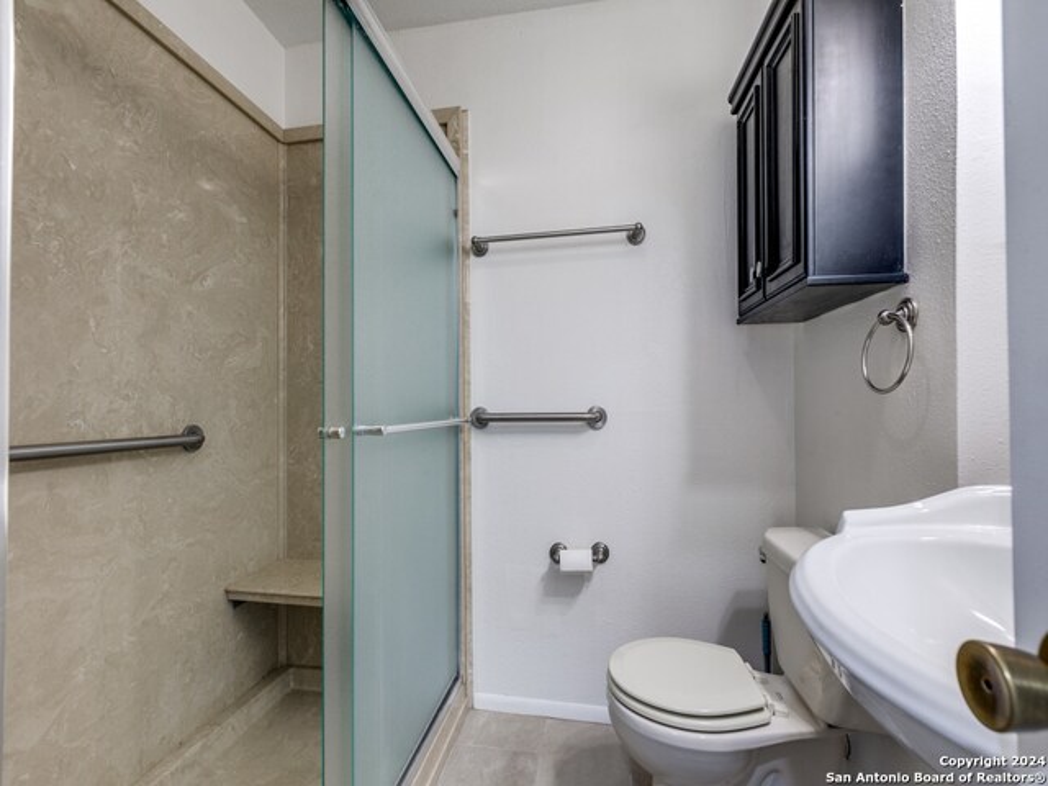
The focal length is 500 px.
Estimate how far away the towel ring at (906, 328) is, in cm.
100.5
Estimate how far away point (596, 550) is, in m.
1.66
